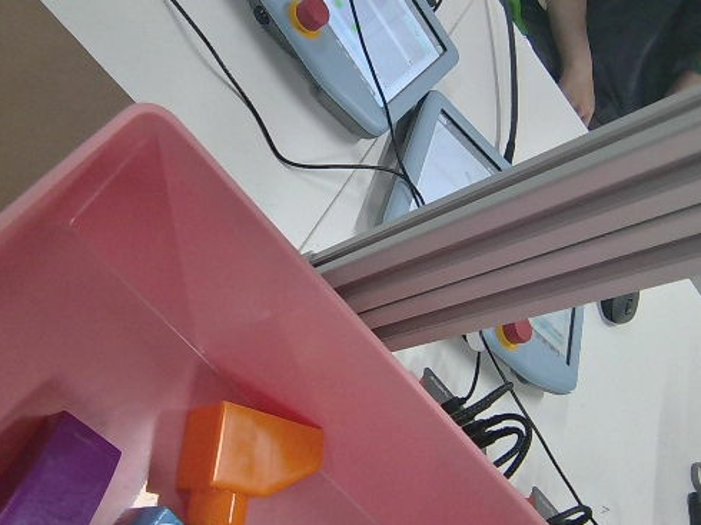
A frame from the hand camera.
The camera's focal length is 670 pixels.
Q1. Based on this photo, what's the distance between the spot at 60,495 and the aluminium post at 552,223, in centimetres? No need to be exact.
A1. around 22cm

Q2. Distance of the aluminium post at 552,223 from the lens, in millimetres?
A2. around 269mm

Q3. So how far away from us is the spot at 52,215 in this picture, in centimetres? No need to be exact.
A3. around 29cm

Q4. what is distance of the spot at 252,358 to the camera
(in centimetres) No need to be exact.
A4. around 33cm

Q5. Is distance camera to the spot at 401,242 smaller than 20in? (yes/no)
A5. yes

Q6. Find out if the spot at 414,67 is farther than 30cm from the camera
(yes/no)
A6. yes

